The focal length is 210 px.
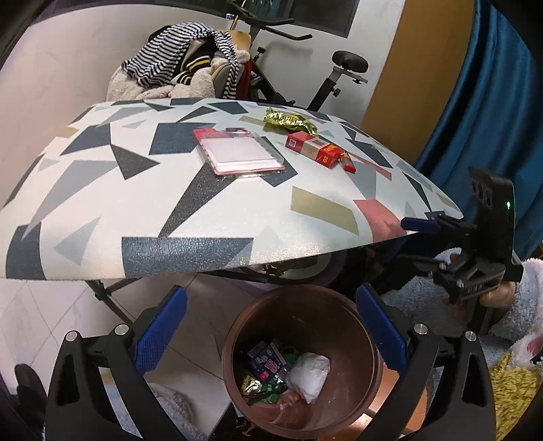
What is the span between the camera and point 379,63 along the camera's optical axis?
34.81 inches

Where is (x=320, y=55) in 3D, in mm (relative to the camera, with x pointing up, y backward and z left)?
(1122, -1010, -336)

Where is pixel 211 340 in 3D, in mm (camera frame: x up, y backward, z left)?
(-337, -532, 171)

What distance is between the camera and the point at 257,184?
0.809 ft

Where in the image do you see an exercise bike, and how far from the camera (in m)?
(324, 94), 0.963 m

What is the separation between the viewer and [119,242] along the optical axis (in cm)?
14.6

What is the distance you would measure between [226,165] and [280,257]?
13.5 cm

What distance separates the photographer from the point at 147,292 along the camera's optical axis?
1.895ft

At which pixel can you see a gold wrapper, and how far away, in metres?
(288, 120), 0.412 metres

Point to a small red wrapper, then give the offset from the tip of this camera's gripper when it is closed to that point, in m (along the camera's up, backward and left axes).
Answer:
(348, 163), offset (0.147, -0.217, -0.142)

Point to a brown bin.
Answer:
[367,343]

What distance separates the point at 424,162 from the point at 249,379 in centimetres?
95.2

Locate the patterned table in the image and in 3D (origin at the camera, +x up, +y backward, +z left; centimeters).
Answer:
[217, 217], at (0.8, -19.5, 5.0)

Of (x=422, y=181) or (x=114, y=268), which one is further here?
(x=422, y=181)

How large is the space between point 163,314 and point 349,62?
46.56 inches

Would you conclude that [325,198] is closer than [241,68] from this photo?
Yes

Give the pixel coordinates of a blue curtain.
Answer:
[485,102]

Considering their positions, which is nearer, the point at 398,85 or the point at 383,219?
the point at 383,219

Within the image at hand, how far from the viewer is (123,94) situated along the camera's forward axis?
60.1 centimetres

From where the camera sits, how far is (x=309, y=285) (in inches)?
13.42

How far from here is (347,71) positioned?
2.751 feet

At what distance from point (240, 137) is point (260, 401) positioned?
0.56 metres

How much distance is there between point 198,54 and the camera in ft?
2.02
